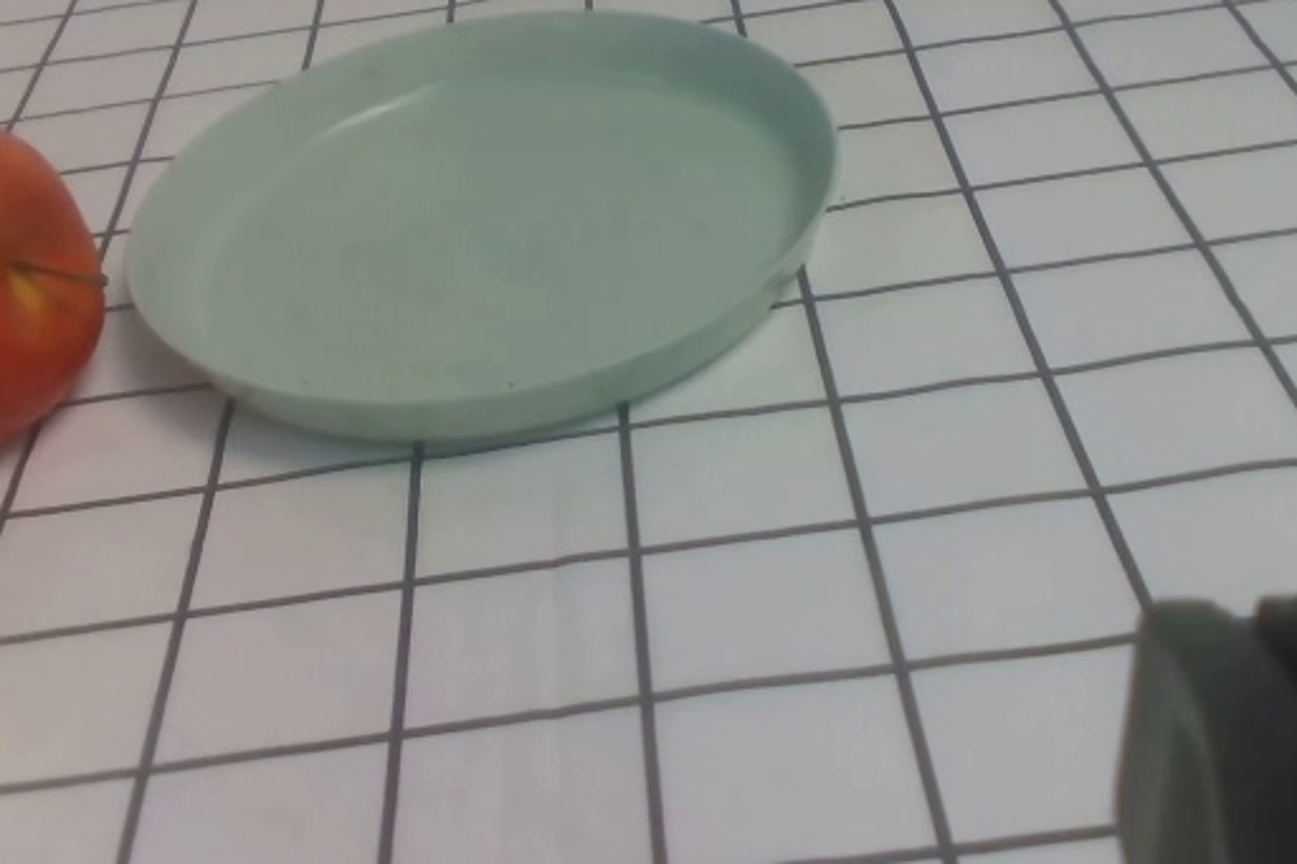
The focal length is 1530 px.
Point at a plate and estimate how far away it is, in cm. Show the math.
Position in the image: (492, 226)
Opposite edges: (134, 296), (836, 162)
Size in pixels = sqrt((836 - 134)**2 + (296 - 162)**2) = 715 px
Physical size ~ 18.6 cm
Depth = focal length * physical size / size in pixels = 1530 * 18.6 / 715 = 39.8 cm
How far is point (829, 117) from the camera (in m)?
0.421
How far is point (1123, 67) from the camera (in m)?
0.458
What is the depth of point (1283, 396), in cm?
34.9
